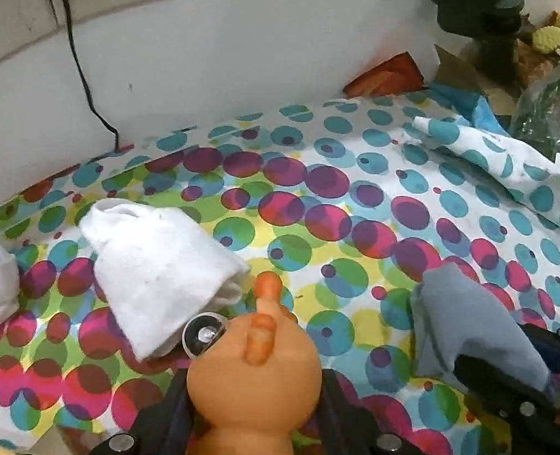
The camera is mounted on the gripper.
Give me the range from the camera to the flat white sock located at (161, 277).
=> roughly 5.2 inches
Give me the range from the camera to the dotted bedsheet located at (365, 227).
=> roughly 8.1 inches
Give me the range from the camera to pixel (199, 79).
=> roughly 9.4 inches
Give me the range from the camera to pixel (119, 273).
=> roughly 5.2 inches
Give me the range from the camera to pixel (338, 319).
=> roughly 6.6 inches
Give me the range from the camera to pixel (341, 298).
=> roughly 6.8 inches
